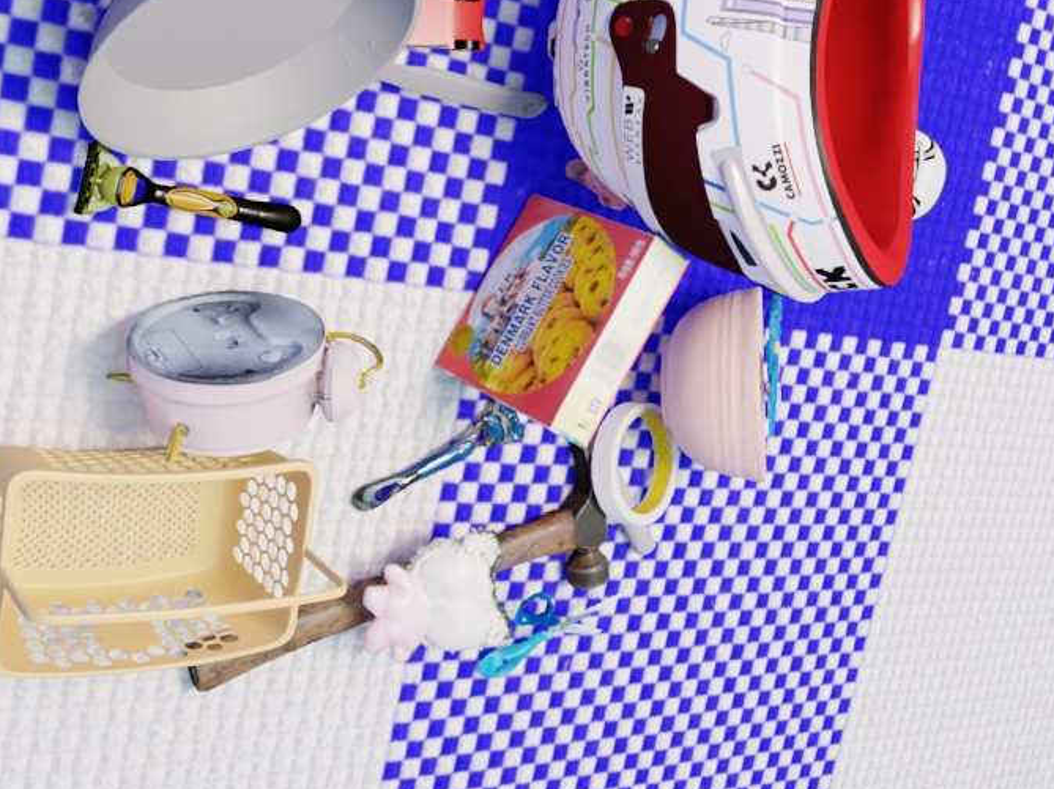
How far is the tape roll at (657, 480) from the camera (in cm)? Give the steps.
Edges: (635, 402), (635, 525)
Physical size across the view: about 9.5 cm
Apparent size = 525 - 402 = 123 px
Focal length: about 1450 px
Distance = focal length * physical size / apparent size = 1450 * 9.5 / 123 = 112.0 cm
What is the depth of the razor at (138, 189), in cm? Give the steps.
Edges: (77, 193), (300, 213)
Physical size across the view: about 13.7 cm
Apparent size = sqrt((300 - 77)^2 + (213 - 193)^2) = 224 px
Distance = focal length * physical size / apparent size = 1450 * 13.7 / 224 = 88.7 cm
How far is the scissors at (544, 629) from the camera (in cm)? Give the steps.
Edges: (476, 667), (598, 610)
Physical size across the view: about 10.3 cm
Apparent size = sqrt((598 - 476)^2 + (667 - 610)^2) = 135 px
Distance = focal length * physical size / apparent size = 1450 * 10.3 / 135 = 110.6 cm
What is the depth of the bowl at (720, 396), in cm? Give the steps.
Edges: (733, 291), (739, 479)
Physical size across the view: about 14.3 cm
Apparent size = sqrt((739 - 733)^2 + (479 - 291)^2) = 188 px
Distance = focal length * physical size / apparent size = 1450 * 14.3 / 188 = 110.3 cm
